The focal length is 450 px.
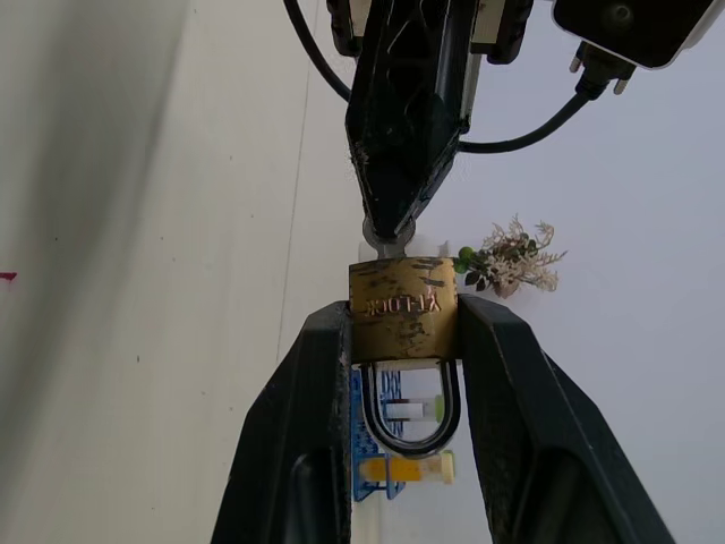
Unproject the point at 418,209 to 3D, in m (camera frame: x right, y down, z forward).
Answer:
(0.014, -0.015, 0.107)

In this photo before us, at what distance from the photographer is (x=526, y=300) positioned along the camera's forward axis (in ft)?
2.321

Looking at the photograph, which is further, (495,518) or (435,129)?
(435,129)

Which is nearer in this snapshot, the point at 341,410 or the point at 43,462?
the point at 341,410

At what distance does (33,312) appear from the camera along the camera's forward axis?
0.161m

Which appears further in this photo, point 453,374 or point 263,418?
point 453,374

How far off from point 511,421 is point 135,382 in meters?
0.195

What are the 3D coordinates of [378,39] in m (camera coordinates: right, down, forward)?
(0.004, -0.052, 0.100)

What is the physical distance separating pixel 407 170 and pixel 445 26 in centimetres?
3.3

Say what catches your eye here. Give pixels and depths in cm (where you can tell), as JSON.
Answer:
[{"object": "silvery shackle", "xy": [414, 414]}, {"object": "padlock", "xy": [402, 309], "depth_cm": 9.6}]

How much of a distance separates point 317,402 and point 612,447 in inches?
1.66

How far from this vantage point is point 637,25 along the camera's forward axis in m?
0.132

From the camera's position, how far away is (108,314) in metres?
0.197

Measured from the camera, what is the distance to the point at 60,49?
0.185 metres

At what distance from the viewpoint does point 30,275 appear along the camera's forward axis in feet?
0.531

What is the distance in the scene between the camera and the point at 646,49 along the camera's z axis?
0.133m

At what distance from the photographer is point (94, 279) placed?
0.628ft

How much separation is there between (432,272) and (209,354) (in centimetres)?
21.1
